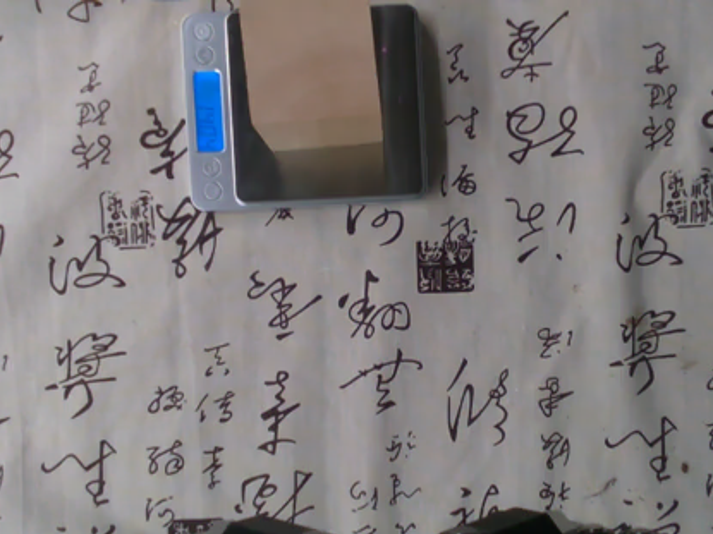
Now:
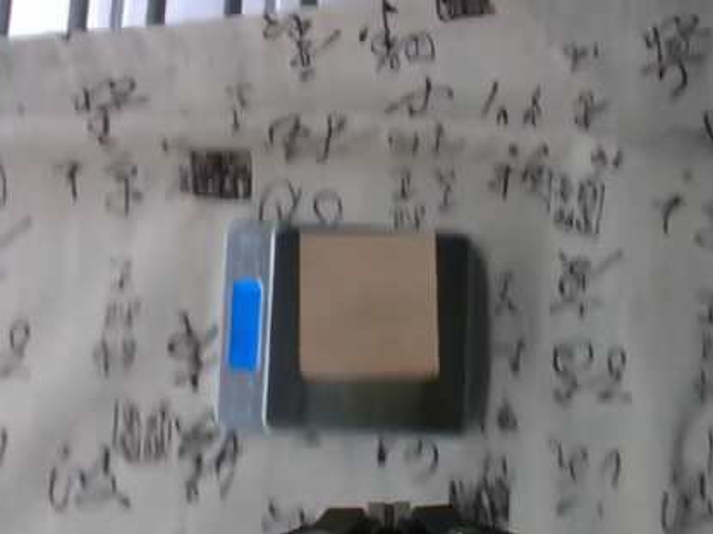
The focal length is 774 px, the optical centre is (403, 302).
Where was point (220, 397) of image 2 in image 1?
[193, 179]
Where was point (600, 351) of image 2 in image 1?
[551, 110]
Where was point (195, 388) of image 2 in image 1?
[169, 175]
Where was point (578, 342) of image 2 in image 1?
[529, 104]
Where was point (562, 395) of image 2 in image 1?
[518, 155]
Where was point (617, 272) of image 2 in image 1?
[565, 32]
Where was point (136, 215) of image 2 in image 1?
[97, 21]
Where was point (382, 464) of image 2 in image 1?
[351, 233]
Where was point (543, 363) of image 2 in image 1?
[497, 126]
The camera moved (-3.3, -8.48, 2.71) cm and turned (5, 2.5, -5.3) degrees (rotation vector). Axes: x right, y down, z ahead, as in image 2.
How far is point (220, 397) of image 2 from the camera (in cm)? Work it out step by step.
Match in image 1: (193, 179)
Lens distortion: small
Without the rotation = (193, 179) rotated by (-5, -2.5, 5.3) degrees = (168, 226)
Disparity in y = 226 - 397 = -171 px
Pixels from centre = 226 - 302 = -76 px
Depth = (focal length × move down - pixels from centre × move ahead) / disparity = (774 × (-8.48) - (-76) × 2.71) / (-171) = (-6563.52 - (-205.96)) / (-171) = -6357.56 / (-171) = 37.2 cm
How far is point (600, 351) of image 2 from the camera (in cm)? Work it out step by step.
Match in image 1: (551, 110)
Lens distortion: small
Without the rotation = (551, 110) rotated by (-5, -2.5, 5.3) degrees = (528, 194)
Disparity in y = 194 - 351 = -157 px
Pixels from centre = 194 - 302 = -108 px
Depth = (focal length × move down - pixels from centre × move ahead) / disparity = (774 × (-8.48) - (-108) × 2.71) / (-157) = (-6563.52 - (-292.68)) / (-157) = -6270.84 / (-157) = 39.9 cm
